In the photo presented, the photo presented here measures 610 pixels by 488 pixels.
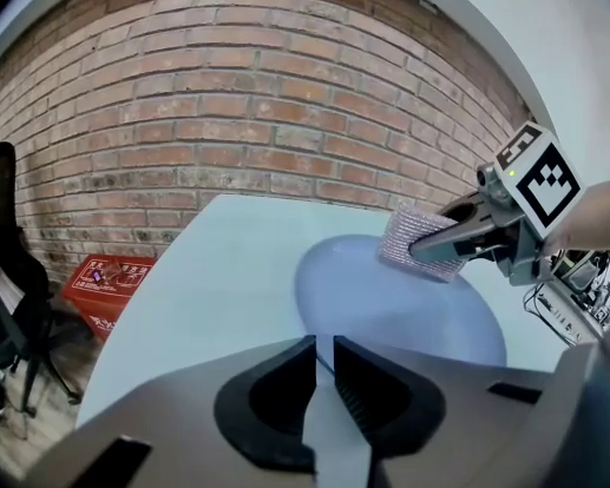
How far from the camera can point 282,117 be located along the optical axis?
1.218 feet

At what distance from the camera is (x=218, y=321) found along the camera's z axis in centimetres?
14.2

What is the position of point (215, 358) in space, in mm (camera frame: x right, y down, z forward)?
(-75, 93, 123)

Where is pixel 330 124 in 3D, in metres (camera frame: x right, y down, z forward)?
(0.059, -0.298, 0.392)

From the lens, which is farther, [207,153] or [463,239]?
[207,153]

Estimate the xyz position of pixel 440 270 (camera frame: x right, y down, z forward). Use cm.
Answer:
(17.0, 3.2, 18.5)

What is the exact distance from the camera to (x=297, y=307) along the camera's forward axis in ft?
0.549

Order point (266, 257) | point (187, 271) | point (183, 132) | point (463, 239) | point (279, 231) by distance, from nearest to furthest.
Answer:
point (463, 239)
point (187, 271)
point (266, 257)
point (279, 231)
point (183, 132)

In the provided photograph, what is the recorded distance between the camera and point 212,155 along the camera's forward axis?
389mm

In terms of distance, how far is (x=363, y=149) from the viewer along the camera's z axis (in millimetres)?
432

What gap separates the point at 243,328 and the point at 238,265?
8.9cm

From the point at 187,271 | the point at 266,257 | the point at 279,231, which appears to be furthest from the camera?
the point at 279,231

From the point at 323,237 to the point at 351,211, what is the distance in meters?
0.192

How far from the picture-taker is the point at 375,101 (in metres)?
0.368

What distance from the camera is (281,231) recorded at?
1.004 ft

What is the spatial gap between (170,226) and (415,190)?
77.0cm

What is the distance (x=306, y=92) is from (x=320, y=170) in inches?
7.66

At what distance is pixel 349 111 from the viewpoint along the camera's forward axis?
379 millimetres

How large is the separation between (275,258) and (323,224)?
156mm

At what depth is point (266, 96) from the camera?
340mm

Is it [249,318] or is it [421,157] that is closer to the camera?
[249,318]

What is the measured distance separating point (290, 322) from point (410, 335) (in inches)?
4.40

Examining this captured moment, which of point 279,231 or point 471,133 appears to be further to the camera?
point 471,133
